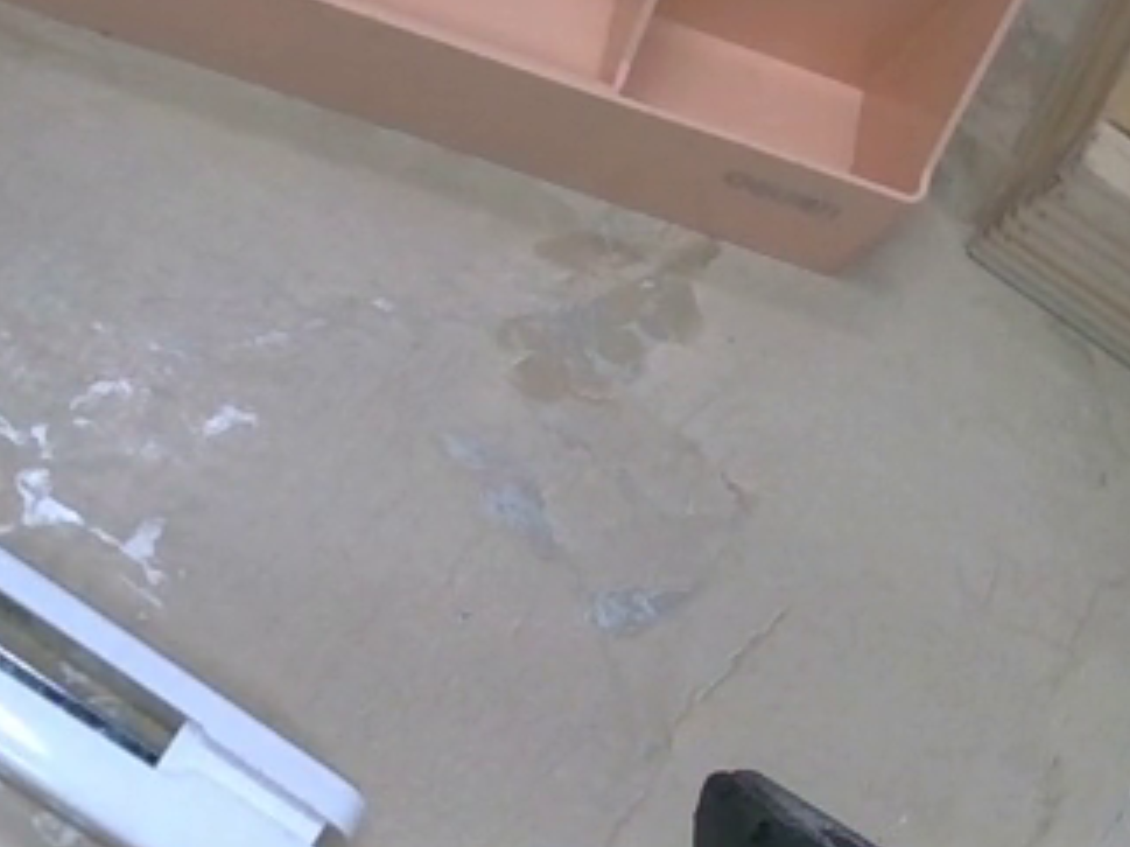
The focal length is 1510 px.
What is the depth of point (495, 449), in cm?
37.7
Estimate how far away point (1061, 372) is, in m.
0.419
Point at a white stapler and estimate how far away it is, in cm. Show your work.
Position in the image: (19, 673)
Edge pixels: (70, 818), (170, 667)
Span in pixels = sqrt((170 - 70)^2 + (818 - 667)^2) = 181 px
True span ≈ 3.7 cm
Distance = focal length * true span / span in pixels = 1510 * 3.7 / 181 = 30.9 cm
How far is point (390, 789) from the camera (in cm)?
35.0
